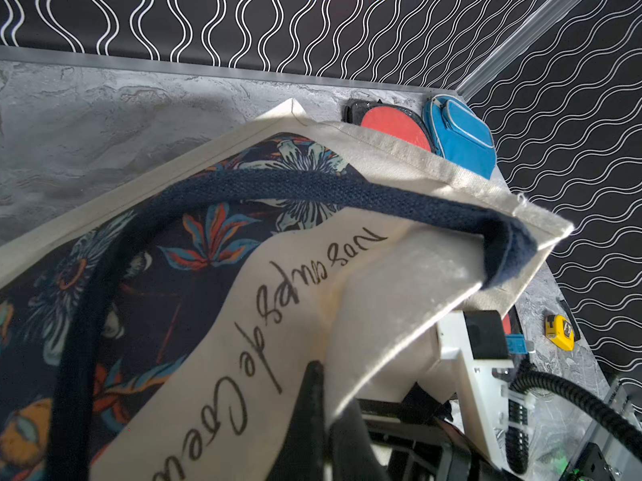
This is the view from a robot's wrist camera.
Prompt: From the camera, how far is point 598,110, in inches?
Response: Point 598,110 sits about 20.7 inches away.

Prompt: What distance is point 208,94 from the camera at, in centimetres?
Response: Close to 36.7 centimetres.

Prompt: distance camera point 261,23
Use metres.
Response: Somewhere near 0.387 metres.

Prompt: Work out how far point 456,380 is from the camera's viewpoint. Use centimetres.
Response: About 19.3 centimetres.

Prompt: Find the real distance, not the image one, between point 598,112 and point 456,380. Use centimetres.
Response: Approximately 67.5 centimetres.

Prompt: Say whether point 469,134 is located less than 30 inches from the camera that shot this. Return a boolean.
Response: True

